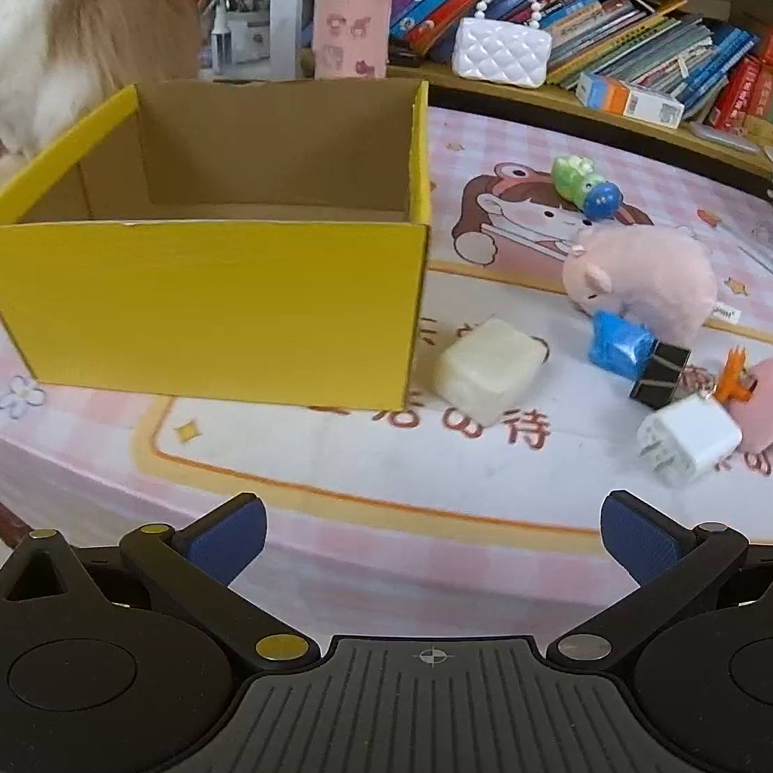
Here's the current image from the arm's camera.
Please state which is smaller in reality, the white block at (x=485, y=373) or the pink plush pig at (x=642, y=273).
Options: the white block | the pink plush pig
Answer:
the white block
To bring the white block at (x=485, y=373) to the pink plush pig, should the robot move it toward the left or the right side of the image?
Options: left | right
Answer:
right
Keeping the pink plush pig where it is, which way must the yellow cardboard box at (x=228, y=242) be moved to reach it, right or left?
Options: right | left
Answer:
right
